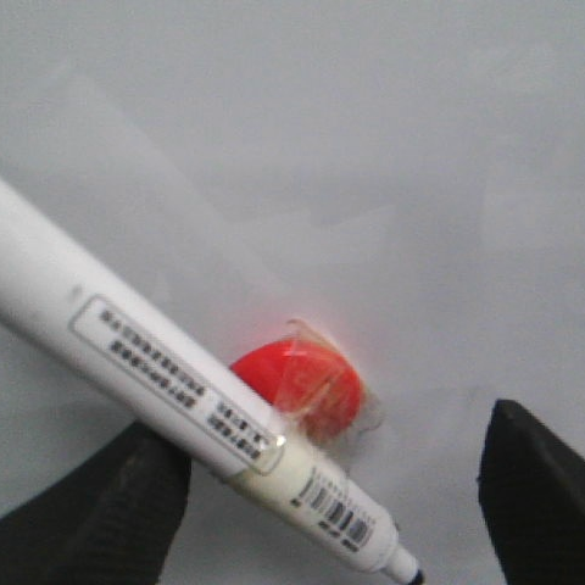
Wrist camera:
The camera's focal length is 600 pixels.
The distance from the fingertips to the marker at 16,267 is 6.6 centimeters.
